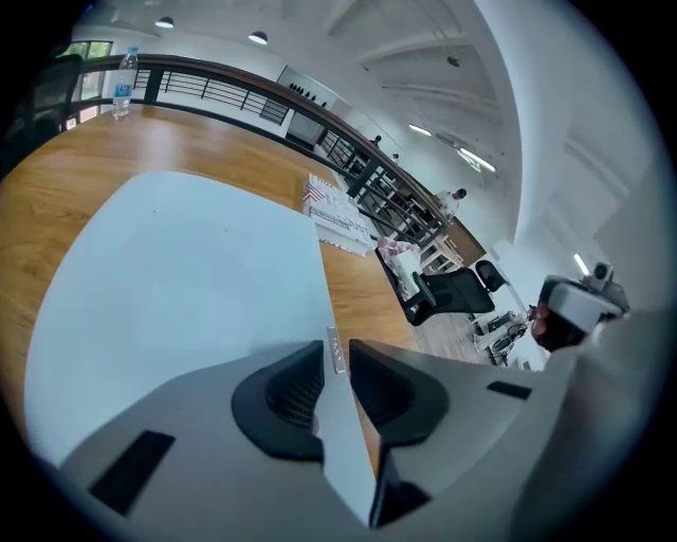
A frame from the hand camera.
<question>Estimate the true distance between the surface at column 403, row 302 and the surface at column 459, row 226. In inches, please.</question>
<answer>Estimated: 196.1 inches.</answer>
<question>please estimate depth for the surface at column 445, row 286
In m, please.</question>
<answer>Roughly 1.080 metres.</answer>
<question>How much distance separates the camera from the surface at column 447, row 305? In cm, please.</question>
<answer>Maybe 95.7 centimetres.</answer>
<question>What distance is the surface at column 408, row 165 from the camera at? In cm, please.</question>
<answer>It's about 541.2 centimetres away.</answer>
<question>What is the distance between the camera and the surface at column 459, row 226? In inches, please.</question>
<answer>Depth: 165.2 inches.</answer>
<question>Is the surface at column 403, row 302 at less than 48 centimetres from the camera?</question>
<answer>No</answer>
